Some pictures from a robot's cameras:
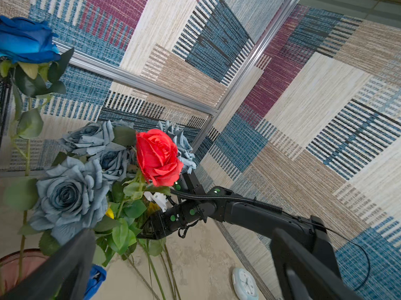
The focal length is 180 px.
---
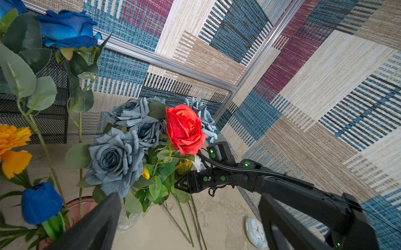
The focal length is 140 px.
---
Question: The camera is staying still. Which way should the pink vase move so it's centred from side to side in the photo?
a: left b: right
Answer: b

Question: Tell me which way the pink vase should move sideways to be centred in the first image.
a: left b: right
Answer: b

